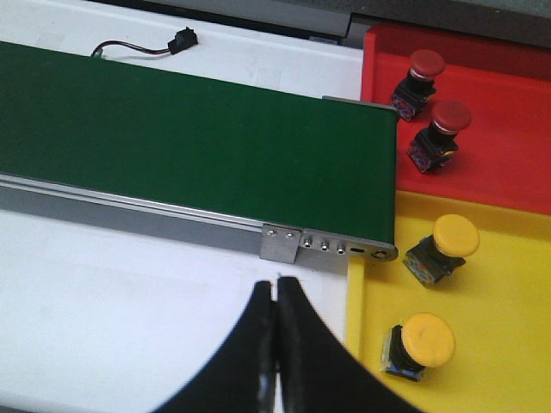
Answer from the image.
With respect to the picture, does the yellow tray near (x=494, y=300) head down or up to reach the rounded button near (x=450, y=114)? Up.
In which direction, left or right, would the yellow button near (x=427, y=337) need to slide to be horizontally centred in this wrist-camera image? Left.
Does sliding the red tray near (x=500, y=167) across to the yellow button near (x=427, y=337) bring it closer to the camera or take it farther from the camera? Closer.
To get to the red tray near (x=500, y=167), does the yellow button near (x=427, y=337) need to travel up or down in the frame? Up.
